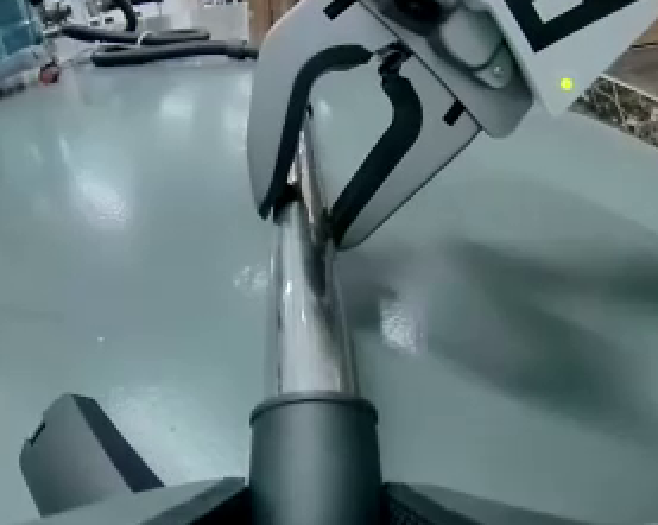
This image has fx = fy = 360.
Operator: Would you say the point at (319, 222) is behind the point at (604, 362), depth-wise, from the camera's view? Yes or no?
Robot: No
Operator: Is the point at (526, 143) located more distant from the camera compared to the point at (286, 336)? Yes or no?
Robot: Yes
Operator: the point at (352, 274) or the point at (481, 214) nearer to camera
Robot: The point at (352, 274)
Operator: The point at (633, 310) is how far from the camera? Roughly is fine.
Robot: 25 centimeters
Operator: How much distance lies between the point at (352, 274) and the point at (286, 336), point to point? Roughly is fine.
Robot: 14 centimeters
